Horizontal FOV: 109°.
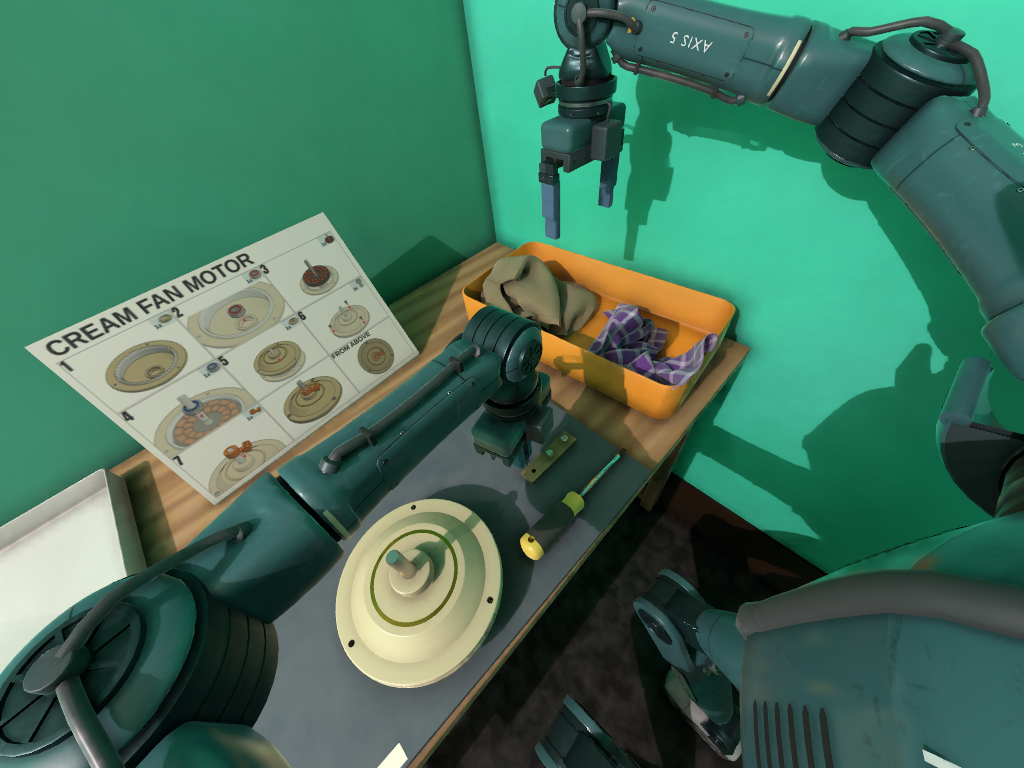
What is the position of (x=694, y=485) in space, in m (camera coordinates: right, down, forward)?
(0.540, 0.301, 1.078)

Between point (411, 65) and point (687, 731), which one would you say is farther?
point (687, 731)

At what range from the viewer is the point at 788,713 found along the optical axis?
0.538 feet

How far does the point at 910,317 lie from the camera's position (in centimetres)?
50.3

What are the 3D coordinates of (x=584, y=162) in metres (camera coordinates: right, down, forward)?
(0.090, -0.274, 0.450)

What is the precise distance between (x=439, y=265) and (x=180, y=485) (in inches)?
27.48

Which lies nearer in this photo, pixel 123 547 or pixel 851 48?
pixel 851 48

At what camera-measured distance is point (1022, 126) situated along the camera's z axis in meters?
0.36

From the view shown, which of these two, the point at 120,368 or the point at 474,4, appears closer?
the point at 120,368

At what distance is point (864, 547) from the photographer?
2.559 ft

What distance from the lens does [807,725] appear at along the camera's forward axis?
0.496 ft

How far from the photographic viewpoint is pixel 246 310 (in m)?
0.58

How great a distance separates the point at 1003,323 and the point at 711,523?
1029 mm

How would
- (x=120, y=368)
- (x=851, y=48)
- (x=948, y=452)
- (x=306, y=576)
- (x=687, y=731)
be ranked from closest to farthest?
1. (x=306, y=576)
2. (x=948, y=452)
3. (x=851, y=48)
4. (x=120, y=368)
5. (x=687, y=731)

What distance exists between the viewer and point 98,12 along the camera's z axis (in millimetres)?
431

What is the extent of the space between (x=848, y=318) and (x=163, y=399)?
103.1 cm

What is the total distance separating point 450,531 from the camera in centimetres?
44.2

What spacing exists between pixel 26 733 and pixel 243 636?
6.6 centimetres

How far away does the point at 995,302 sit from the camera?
255 mm

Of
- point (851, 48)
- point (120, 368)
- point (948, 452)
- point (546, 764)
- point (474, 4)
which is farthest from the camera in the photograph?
point (474, 4)

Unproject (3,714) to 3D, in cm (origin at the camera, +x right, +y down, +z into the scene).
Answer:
(-19.4, 12.6, 13.9)

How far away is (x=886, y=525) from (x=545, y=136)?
3.090 ft
